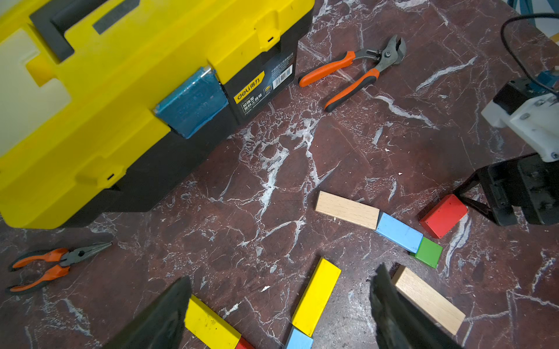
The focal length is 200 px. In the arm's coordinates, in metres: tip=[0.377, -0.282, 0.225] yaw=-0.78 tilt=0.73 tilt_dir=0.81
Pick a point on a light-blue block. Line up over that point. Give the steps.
Light-blue block: pixel (393, 229)
Spot straight below the gripper: (282, 246)
Offset right in the picture ≈ 0.160 m
Offset up in the picture ≈ 0.022 m
Picture right, in the arm's axes = (cos(yaw), sin(yaw)) = (cos(-0.78), sin(-0.78)) = (0.711, -0.703)
Picture up, in the arm's axes = (-sin(yaw), cos(yaw)) = (0.703, 0.711)
Move = offset right × picture right + offset up × picture up = 0.160 × (0.711, -0.703) + 0.022 × (0.703, 0.711) = (0.129, -0.097) m
Target = tip + move = (0.377, -0.282) + (0.129, -0.097) = (0.506, -0.379) m
Length of the move = √(0.129² + (-0.097)²) = 0.161 m
Lined up before the move (within 0.02 m)? 0.161 ≥ 0.02, so no
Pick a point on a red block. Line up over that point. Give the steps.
Red block: pixel (449, 211)
Spot straight below the gripper: (282, 246)
Offset right in the picture ≈ 0.244 m
Offset up in the picture ≈ 0.045 m
Picture right, in the arm's axes = (cos(yaw), sin(yaw)) = (cos(-0.78), sin(-0.78)) = (0.711, -0.703)
Picture up, in the arm's axes = (-sin(yaw), cos(yaw)) = (0.703, 0.711)
Move = offset right × picture right + offset up × picture up = 0.244 × (0.711, -0.703) + 0.045 × (0.703, 0.711) = (0.205, -0.140) m
Target = tip + move = (0.377, -0.282) + (0.205, -0.140) = (0.582, -0.422) m
Length of the move = √(0.205² + (-0.140)²) = 0.248 m
Lined up before the move (within 0.02 m)? 0.248 ≥ 0.02, so no
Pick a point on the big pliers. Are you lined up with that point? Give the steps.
Big pliers: pixel (391, 56)
Spot straight below the gripper: (282, 246)
Offset right in the picture ≈ 0.193 m
Offset up in the picture ≈ 0.295 m
Picture right, in the arm's axes = (cos(yaw), sin(yaw)) = (cos(-0.78), sin(-0.78)) = (0.711, -0.703)
Picture up, in the arm's axes = (-sin(yaw), cos(yaw)) = (0.703, 0.711)
Move = offset right × picture right + offset up × picture up = 0.193 × (0.711, -0.703) + 0.295 × (0.703, 0.711) = (0.345, 0.074) m
Target = tip + move = (0.377, -0.282) + (0.345, 0.074) = (0.722, -0.208) m
Length of the move = √(0.345² + 0.074²) = 0.353 m
Lined up (within 0.02 m)? 0.353 ≥ 0.02, so no
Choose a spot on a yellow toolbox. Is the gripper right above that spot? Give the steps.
Yellow toolbox: pixel (132, 81)
Spot straight below the gripper: (282, 246)
Offset right in the picture ≈ -0.116 m
Offset up in the picture ≈ 0.130 m
Picture right, in the arm's axes = (cos(yaw), sin(yaw)) = (cos(-0.78), sin(-0.78)) = (0.711, -0.703)
Picture up, in the arm's axes = (-sin(yaw), cos(yaw)) = (0.703, 0.711)
Move = offset right × picture right + offset up × picture up = -0.116 × (0.711, -0.703) + 0.130 × (0.703, 0.711) = (0.009, 0.174) m
Target = tip + move = (0.377, -0.282) + (0.009, 0.174) = (0.386, -0.108) m
Length of the move = √(0.009² + 0.174²) = 0.174 m
Lined up (within 0.02 m)? 0.174 ≥ 0.02, so no
